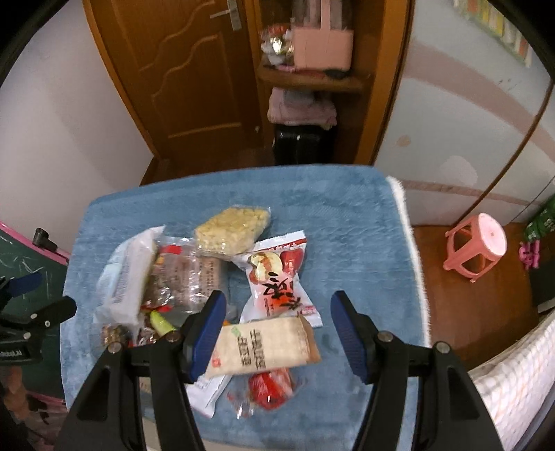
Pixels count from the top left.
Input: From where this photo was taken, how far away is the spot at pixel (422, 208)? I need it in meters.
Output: 0.855m
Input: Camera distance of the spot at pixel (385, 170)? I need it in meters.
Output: 0.660m
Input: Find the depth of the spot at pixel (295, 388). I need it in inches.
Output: 8.1in
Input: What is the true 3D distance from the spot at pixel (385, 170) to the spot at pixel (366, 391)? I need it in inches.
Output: 27.3in
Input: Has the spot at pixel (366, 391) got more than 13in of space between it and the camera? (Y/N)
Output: N
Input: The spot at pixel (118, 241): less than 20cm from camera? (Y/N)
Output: N
